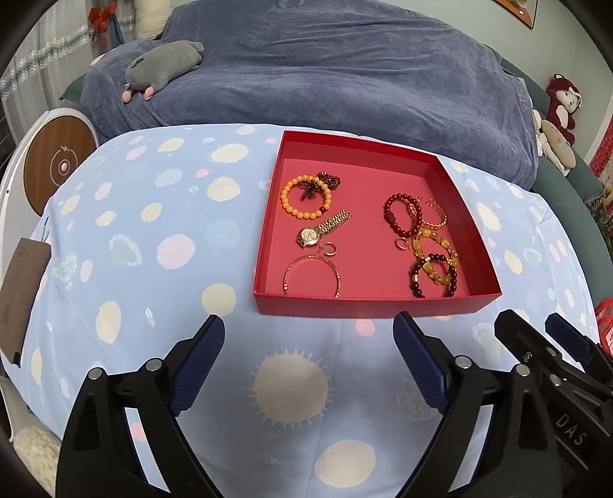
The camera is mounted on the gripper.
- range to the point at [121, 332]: 17.0 cm.
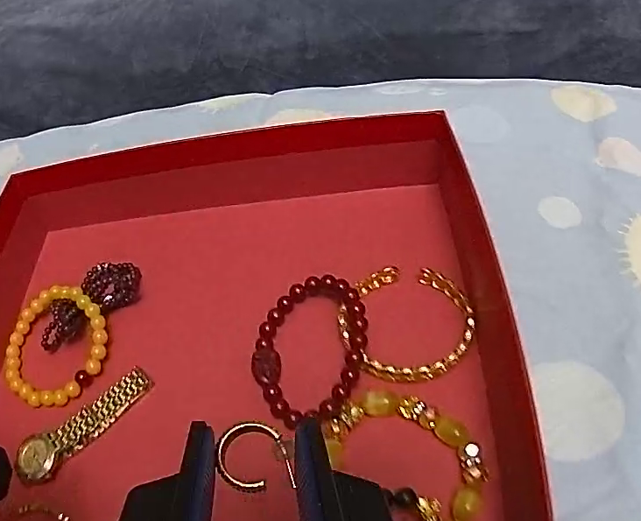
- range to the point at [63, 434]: 21.3 cm.
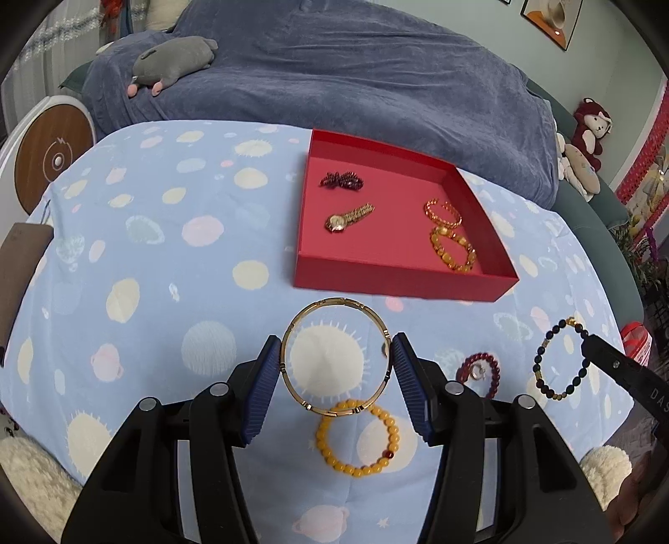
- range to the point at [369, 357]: 20.8 cm.
